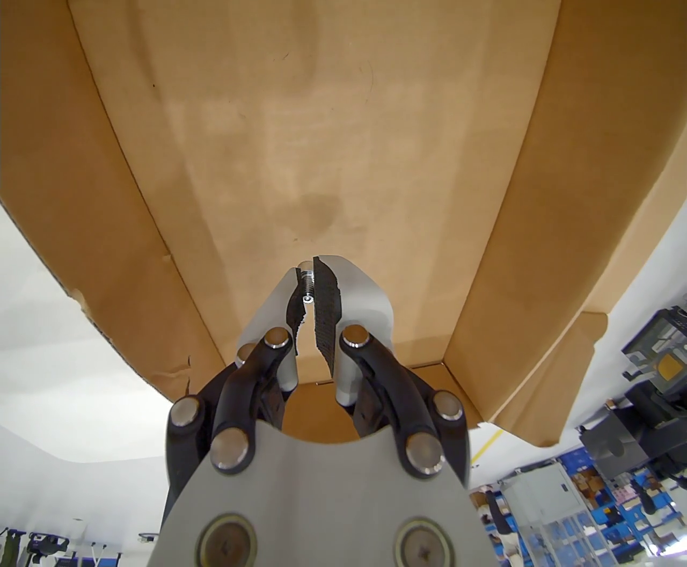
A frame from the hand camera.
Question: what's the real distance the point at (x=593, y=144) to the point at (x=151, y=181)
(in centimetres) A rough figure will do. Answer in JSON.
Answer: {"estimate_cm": 20}

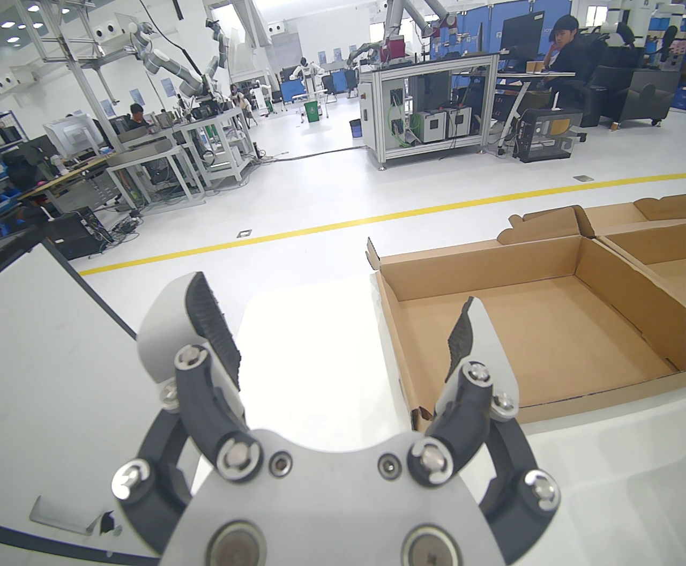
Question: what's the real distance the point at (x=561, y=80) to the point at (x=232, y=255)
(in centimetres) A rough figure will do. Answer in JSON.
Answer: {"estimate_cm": 374}

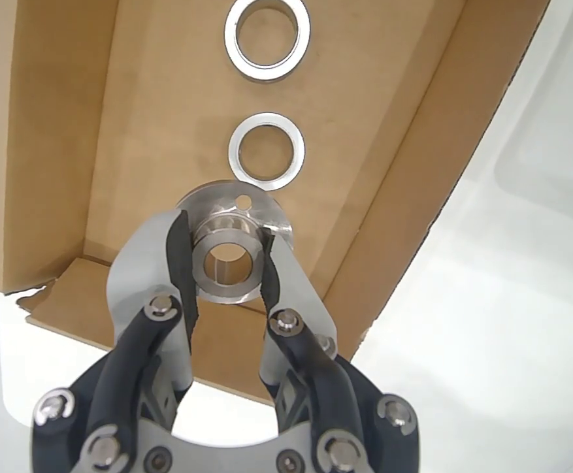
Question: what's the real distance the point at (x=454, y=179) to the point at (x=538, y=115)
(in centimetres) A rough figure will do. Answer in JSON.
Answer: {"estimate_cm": 11}

